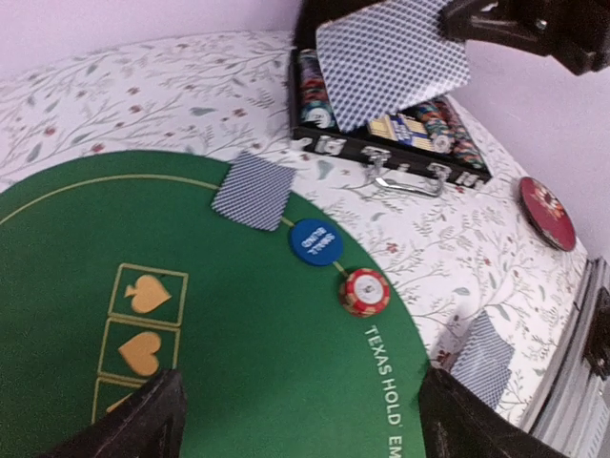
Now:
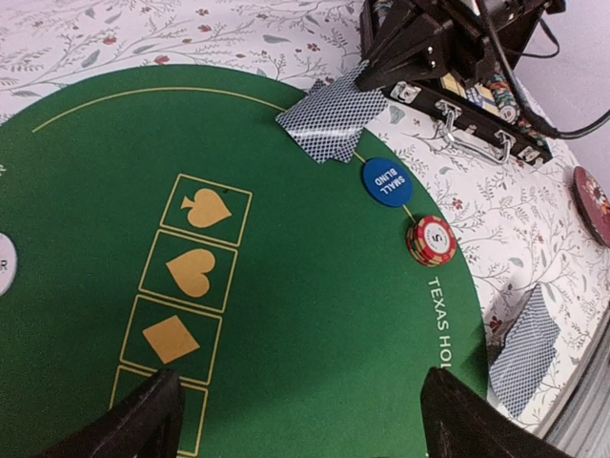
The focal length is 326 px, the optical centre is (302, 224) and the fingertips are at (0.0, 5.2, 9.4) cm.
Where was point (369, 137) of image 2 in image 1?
[296, 199]
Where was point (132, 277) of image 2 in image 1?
[90, 362]
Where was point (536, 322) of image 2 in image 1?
[485, 349]
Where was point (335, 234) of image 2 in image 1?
[267, 302]
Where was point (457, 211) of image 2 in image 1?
[393, 255]
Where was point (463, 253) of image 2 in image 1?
[401, 296]
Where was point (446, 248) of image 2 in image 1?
[379, 297]
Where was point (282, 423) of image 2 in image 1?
out of view
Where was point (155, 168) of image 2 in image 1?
[99, 261]
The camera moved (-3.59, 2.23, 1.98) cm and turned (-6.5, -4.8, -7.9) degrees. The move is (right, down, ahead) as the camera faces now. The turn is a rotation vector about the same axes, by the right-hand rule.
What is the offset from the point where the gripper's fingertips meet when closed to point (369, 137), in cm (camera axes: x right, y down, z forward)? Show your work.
Match in image 1: (296, 199)
Lens distortion: too large to triangulate
Depth ≈ 29.1 cm
Right of the camera ≈ 6.2 cm
Down from the camera ≈ -8.0 cm
From the fingertips = (right, down, depth) − fingertips = (6.2, -8.0, 29.1) − (0.0, 5.2, 9.4) = (6.2, -13.2, 19.7) cm
Between the fingers? no
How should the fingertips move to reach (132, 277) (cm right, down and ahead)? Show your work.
Match in image 1: (90, 362)
Lens distortion: too large to triangulate
Depth ≈ 18.1 cm
Right of the camera ≈ -10.5 cm
Down from the camera ≈ 3.3 cm
From the fingertips = (right, down, depth) − fingertips = (-10.5, 3.3, 18.1) − (0.0, 5.2, 9.4) = (-10.5, -1.9, 8.7) cm
Between the fingers? no
